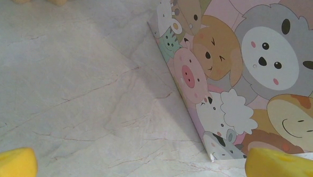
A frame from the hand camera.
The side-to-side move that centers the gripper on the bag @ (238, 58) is 8.8 centimeters to the right.
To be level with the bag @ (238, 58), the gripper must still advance 10.7 centimeters.
